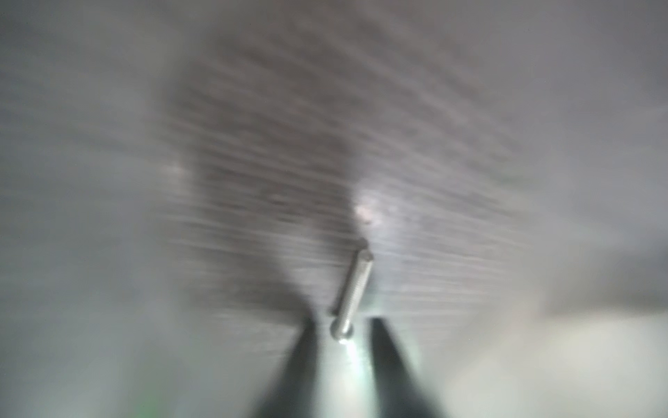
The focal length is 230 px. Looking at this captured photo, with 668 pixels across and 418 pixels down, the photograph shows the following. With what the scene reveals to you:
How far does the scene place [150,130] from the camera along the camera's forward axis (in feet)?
0.133

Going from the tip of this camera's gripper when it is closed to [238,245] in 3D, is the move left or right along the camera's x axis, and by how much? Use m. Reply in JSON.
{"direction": "left", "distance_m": 0.026}

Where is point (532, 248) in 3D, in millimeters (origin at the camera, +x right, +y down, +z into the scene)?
(80, 17, 95)

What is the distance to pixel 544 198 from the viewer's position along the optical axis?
76mm

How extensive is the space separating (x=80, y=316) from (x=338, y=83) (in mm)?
89

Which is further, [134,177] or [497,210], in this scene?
[497,210]

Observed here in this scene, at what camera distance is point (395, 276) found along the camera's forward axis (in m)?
0.084

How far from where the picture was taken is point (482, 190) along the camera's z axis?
68 mm

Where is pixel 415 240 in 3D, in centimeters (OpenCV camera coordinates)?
(2.5, 1.1, 7.5)

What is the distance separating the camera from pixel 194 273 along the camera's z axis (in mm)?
63

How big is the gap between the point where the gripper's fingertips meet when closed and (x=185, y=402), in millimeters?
86

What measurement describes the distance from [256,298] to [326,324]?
0.109ft

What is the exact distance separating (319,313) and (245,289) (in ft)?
0.100

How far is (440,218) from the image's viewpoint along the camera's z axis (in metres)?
0.071

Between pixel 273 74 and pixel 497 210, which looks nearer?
pixel 273 74

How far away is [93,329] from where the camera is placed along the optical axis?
68mm

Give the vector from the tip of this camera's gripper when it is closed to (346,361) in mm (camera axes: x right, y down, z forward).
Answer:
(5, 26, 26)

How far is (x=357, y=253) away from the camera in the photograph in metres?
0.072

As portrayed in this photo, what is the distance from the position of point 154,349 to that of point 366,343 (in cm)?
8.7

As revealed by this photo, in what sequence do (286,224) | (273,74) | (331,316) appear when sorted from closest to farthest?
(273,74)
(286,224)
(331,316)

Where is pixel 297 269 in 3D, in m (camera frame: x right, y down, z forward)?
(-0.012, 0.019, 0.071)

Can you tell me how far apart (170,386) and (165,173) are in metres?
0.103

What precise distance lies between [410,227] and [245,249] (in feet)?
0.157

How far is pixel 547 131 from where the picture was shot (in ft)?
0.196

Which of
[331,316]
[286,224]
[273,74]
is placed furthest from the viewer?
[331,316]

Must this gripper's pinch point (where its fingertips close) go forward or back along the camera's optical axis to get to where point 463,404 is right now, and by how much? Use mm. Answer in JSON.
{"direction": "forward", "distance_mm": 119}
